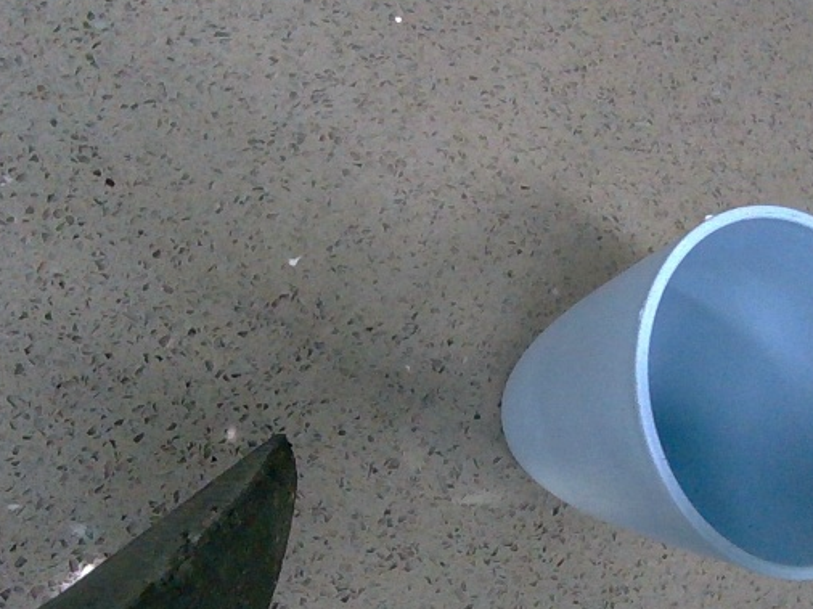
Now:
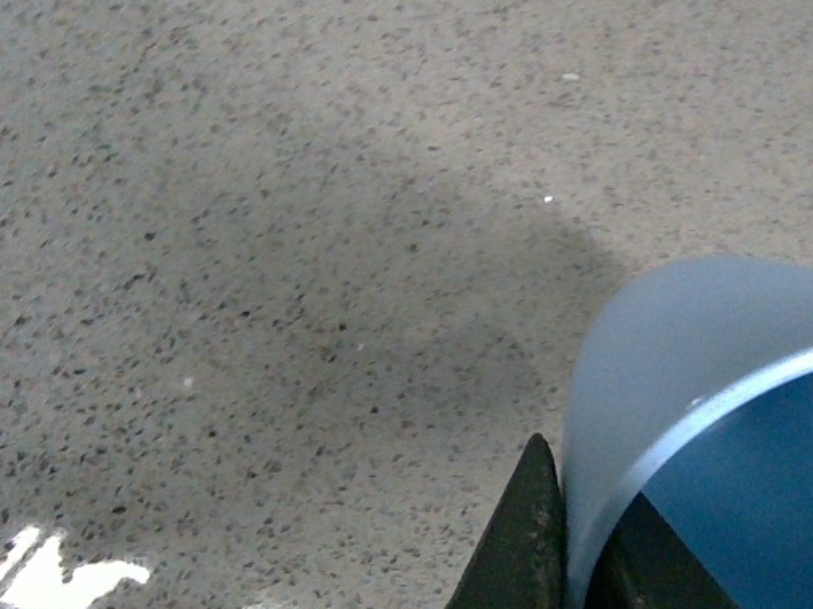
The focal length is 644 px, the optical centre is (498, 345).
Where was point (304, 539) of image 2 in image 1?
[419, 530]
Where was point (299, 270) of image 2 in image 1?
[415, 292]
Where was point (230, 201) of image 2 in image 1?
[359, 232]
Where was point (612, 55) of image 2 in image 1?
[679, 105]
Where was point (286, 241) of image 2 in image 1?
[404, 267]
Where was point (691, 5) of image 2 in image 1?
[748, 60]
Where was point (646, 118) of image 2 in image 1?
[711, 160]
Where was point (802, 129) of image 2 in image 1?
out of view
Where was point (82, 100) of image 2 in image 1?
[243, 149]
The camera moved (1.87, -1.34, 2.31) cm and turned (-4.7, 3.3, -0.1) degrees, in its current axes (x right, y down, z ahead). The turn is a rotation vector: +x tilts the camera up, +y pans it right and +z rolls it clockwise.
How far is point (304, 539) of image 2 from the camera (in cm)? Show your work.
Match in image 1: (419, 530)
Lens distortion: small
Corrected for the turn = (419, 530) rotated by (4.7, -3.3, 0.1) degrees = (383, 475)
Parallax in x = 383 - 304 = 79 px
Pixels from centre = 383 - 498 = -115 px
Depth = (focal length · move right - pixels from centre · move ahead) / parallax = (644 · 1.87 - (-115) · 2.31) / 79 = (1204.28 - (-265.65)) / 79 = 1469.93 / 79 = 18.6 cm
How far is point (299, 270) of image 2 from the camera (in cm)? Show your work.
Match in image 1: (415, 292)
Lens distortion: small
Corrected for the turn = (415, 292) rotated by (4.7, -3.3, 0.1) degrees = (376, 237)
Parallax in x = 376 - 299 = 77 px
Pixels from centre = 376 - 498 = -122 px
Depth = (focal length · move right - pixels from centre · move ahead) / parallax = (644 · 1.87 - (-122) · 2.31) / 77 = (1204.28 - (-281.82)) / 77 = 1486.1 / 77 = 19.3 cm
